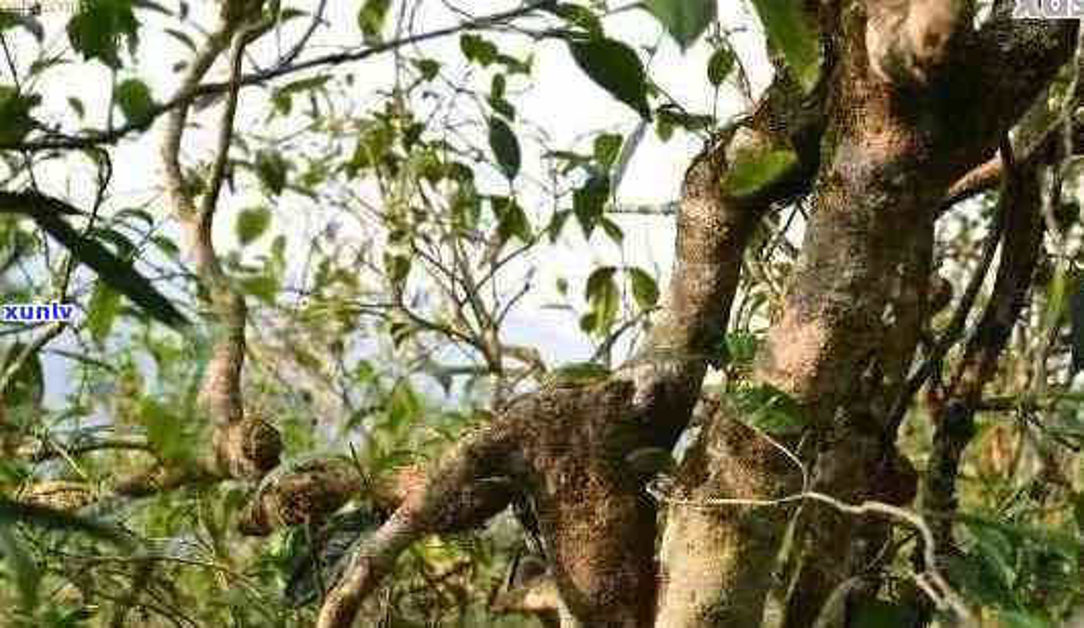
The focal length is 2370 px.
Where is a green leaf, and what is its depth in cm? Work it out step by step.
Location: (614, 70)
Edge pixels: (569, 41), (649, 107)
Size in pixels = √((649 - 569)² + (107 - 41)²) = 104 px
Actual size ≈ 8.0 cm
Distance = focal length · actual size / size in pixels = 2370 · 8.0 / 104 = 182.3 cm
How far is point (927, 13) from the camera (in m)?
1.699
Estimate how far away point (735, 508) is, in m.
1.900
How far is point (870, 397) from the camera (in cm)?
199.1
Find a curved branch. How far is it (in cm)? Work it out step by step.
Location: (223, 299)
Edge pixels: (211, 33), (236, 475)
Size in pixels = √((236 - 211)² + (475 - 33)²) = 443 px
Actual size ≈ 45.0 cm
Distance = focal length · actual size / size in pixels = 2370 · 45.0 / 443 = 240.7 cm
